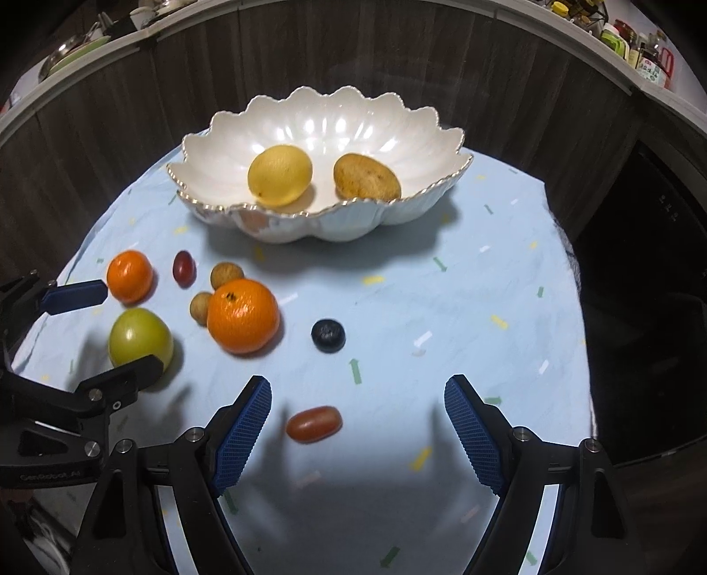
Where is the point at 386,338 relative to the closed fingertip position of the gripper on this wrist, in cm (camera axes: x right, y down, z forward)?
(1.8, -1.5, 4.6)

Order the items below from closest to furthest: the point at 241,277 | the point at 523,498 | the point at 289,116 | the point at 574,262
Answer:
the point at 523,498
the point at 241,277
the point at 574,262
the point at 289,116

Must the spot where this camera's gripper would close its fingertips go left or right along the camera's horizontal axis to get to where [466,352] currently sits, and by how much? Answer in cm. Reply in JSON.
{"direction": "right", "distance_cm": 7.2}

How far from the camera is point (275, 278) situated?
0.645ft

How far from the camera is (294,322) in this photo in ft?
0.59

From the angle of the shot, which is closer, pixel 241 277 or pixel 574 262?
pixel 241 277

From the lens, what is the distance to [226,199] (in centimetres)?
22.9

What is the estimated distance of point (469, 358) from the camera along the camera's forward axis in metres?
0.17

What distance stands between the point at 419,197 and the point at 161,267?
220mm

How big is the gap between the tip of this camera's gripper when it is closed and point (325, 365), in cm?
4.0

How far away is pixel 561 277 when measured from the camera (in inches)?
8.03

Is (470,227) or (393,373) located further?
(470,227)

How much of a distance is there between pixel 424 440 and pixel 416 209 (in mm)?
149

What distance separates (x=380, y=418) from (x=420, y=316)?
2.92 inches

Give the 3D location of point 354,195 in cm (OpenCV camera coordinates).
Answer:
(-0.3, -9.1, 21.4)

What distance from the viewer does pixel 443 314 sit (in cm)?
18.6

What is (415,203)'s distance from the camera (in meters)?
0.17

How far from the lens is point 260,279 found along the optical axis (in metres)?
0.20

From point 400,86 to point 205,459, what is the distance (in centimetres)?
68.3

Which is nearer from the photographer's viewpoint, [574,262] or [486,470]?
[486,470]

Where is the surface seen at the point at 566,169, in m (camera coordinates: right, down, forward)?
(0.519, -0.336, 0.461)

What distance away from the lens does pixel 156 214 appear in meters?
0.23

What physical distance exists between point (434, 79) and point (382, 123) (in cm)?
32.3

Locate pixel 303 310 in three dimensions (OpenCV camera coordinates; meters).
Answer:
(-0.037, 0.004, 0.184)

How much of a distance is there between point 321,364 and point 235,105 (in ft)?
2.64

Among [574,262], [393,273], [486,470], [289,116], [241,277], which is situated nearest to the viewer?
[486,470]

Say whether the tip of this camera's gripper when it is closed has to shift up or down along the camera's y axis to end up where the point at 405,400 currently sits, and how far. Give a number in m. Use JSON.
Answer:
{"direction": "down", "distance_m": 0.020}
